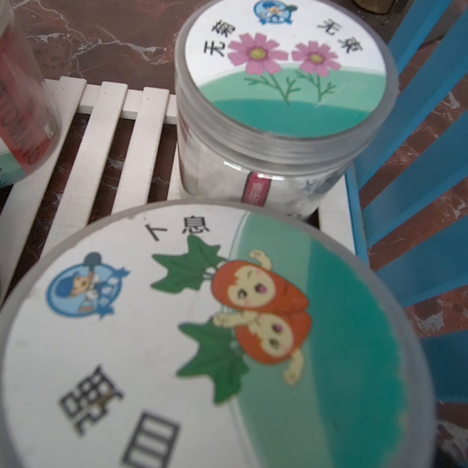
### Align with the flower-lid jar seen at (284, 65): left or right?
right

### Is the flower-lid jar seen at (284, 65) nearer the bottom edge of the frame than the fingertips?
no

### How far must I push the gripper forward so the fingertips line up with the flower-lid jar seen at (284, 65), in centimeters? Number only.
6.1

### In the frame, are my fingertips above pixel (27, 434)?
yes

